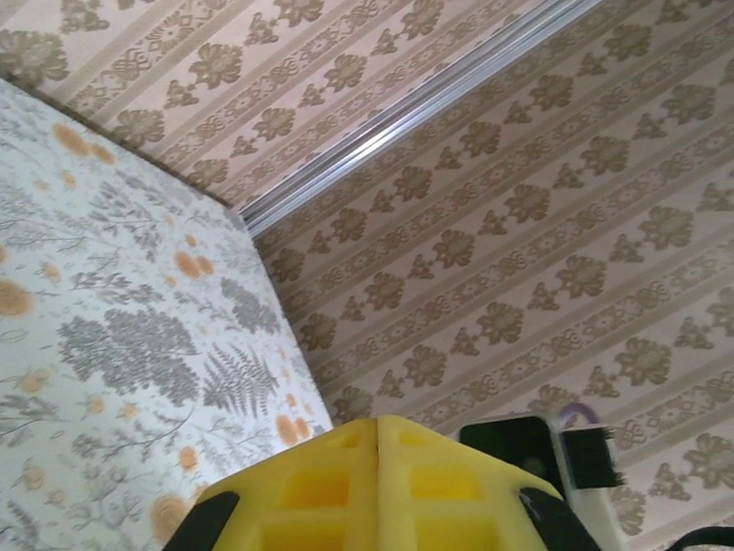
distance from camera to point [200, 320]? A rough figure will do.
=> Somewhere near 0.51 m.
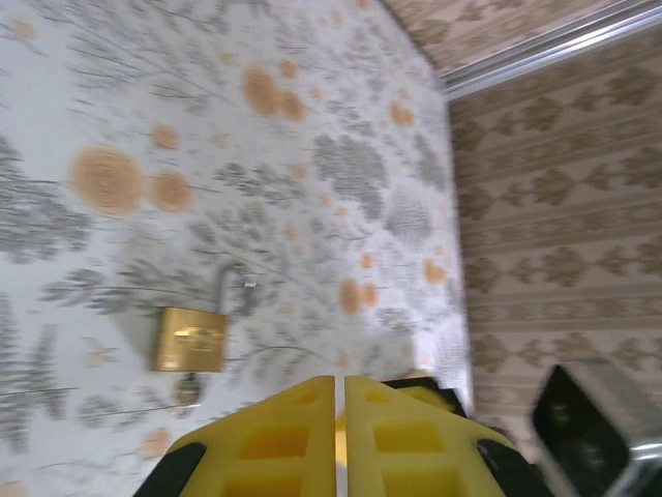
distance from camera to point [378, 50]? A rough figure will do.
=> Somewhere near 0.58 m.
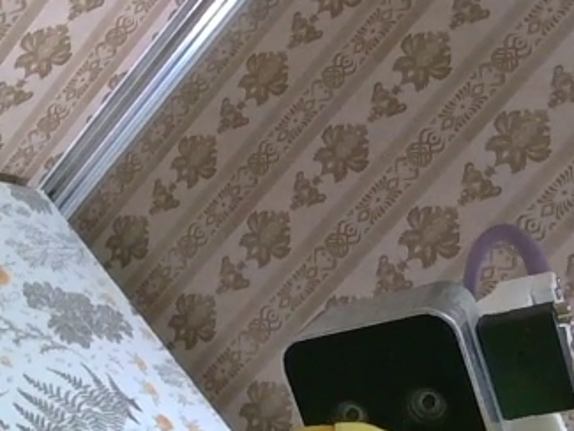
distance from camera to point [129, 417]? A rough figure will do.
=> Somewhere near 0.63 m.
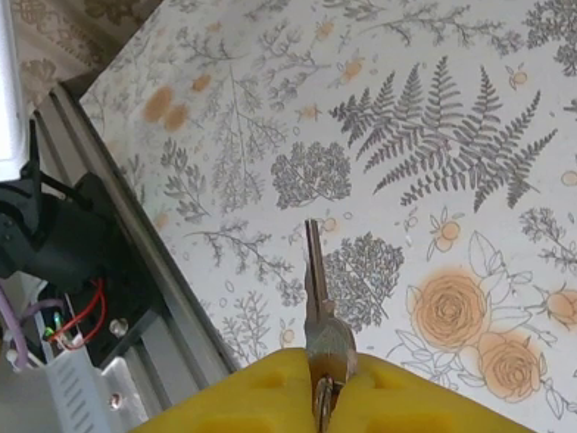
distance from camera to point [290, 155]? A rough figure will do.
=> Somewhere near 0.41 m.
